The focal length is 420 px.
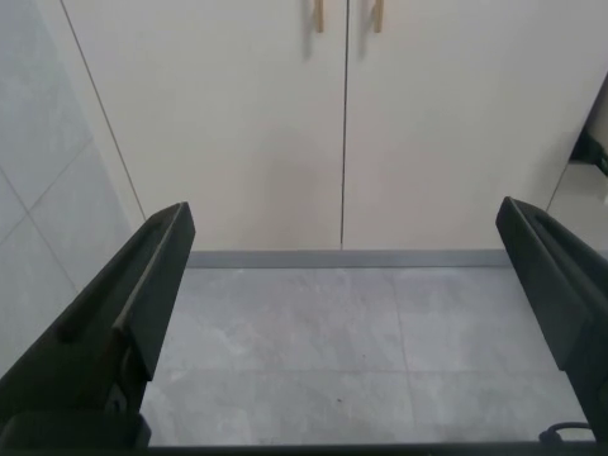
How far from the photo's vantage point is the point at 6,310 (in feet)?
1.707

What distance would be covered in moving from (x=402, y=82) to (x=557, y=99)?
0.881 ft

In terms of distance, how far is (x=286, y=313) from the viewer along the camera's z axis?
3.083 ft

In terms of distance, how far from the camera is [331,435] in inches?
28.09

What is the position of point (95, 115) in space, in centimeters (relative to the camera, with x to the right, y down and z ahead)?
(-35.8, -19.4, 71.3)

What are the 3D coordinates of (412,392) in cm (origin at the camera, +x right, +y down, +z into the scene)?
(21.0, 31.6, 77.4)

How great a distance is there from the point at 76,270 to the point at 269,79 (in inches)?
17.52

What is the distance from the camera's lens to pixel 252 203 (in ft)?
2.757

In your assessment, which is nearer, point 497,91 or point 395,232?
point 497,91

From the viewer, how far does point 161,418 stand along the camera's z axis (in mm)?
757

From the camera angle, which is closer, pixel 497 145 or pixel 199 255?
pixel 497 145

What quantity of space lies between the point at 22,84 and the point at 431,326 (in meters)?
0.851

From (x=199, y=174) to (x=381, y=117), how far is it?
358 mm

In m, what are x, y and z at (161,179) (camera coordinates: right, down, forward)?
(-0.275, -0.095, 0.802)

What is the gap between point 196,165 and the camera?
77.8 centimetres

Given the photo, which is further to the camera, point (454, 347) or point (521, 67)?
point (454, 347)

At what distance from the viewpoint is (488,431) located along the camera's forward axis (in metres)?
0.704

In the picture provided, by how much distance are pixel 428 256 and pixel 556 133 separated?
0.402m

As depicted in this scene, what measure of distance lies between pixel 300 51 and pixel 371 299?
1.885ft

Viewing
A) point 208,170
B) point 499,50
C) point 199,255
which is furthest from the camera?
point 199,255

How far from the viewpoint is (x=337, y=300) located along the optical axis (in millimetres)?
961

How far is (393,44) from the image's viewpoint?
0.620 metres

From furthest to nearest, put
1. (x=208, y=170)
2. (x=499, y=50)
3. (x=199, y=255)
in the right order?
(x=199, y=255) > (x=208, y=170) > (x=499, y=50)
